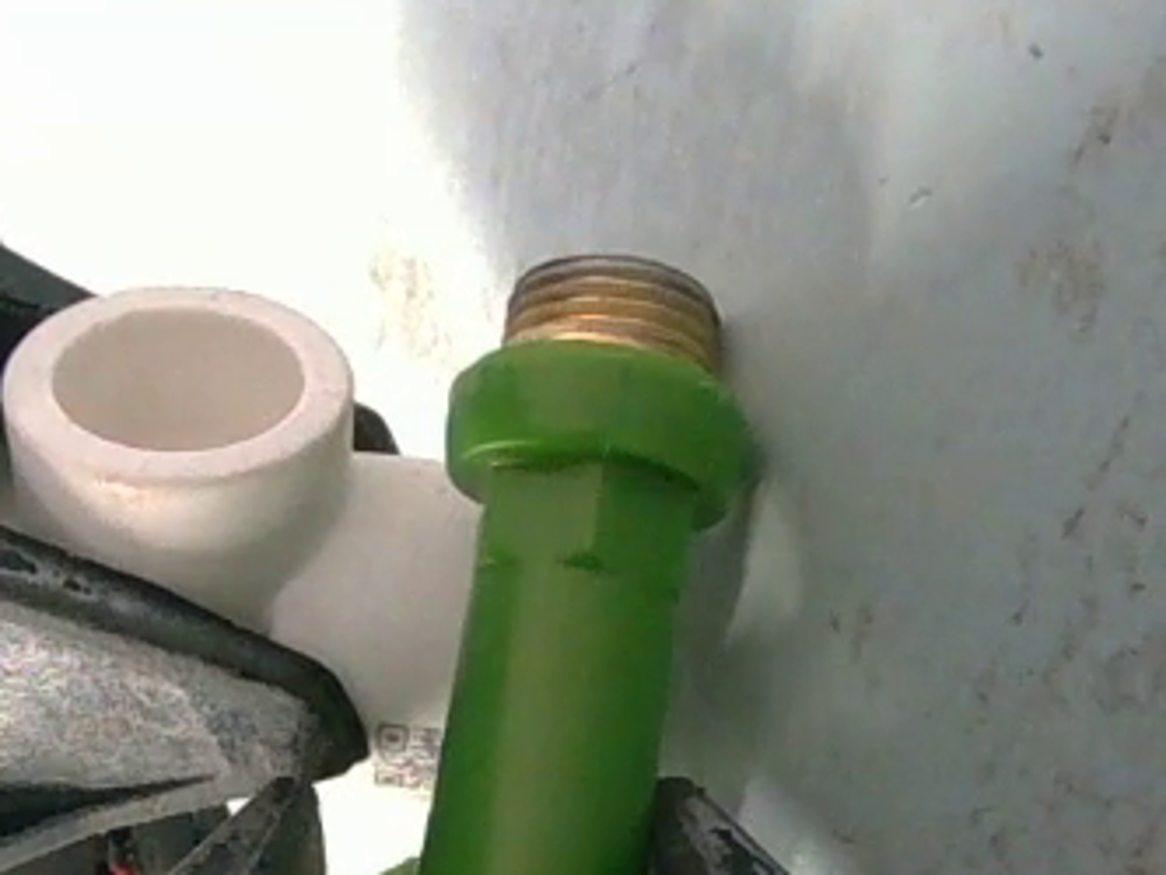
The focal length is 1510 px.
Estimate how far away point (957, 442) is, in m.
0.117
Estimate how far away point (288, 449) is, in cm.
13.9
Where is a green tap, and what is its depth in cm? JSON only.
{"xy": [597, 432], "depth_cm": 12.8}
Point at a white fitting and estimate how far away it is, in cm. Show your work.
Pixel: (194, 477)
Edges: (191, 597), (335, 349)
Span in the image = sqrt((335 - 191)^2 + (597 - 349)^2) = 287 px
True span ≈ 2.8 cm
Distance = focal length * true span / span in the image = 1510 * 2.8 / 287 = 14.7 cm
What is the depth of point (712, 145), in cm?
14.1
